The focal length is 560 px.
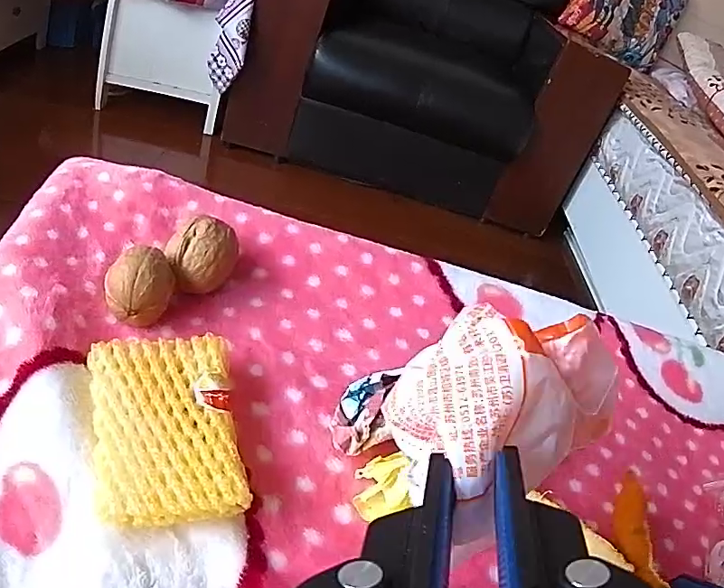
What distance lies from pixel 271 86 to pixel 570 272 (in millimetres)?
893

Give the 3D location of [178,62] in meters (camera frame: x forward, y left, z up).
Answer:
(1.303, 0.495, 0.591)

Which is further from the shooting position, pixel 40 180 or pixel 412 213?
pixel 412 213

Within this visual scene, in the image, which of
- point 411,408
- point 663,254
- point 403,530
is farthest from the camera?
point 663,254

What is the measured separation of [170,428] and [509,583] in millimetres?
145

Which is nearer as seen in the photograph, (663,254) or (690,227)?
(690,227)

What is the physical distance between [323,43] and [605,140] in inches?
28.70

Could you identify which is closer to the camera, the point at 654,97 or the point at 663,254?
the point at 663,254

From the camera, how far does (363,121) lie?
50.61 inches

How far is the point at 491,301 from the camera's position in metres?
0.304

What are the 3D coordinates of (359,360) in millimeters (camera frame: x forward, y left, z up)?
(257, 1, -31)

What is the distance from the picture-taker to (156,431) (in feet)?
0.606

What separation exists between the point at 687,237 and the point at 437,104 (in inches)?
25.44

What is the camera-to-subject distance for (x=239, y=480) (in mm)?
177

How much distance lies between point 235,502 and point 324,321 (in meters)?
0.116

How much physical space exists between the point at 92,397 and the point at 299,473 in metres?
0.085

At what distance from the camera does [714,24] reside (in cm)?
147.5

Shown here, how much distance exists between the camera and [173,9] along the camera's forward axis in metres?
1.211

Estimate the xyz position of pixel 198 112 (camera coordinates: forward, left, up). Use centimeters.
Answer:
(150.9, 48.9, 52.0)

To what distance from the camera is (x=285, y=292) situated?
10.88 inches

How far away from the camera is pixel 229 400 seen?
0.205 metres

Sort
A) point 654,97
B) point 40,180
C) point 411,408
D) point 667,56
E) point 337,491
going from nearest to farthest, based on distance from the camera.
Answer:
point 411,408 < point 337,491 < point 40,180 < point 654,97 < point 667,56

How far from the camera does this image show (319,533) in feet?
0.614
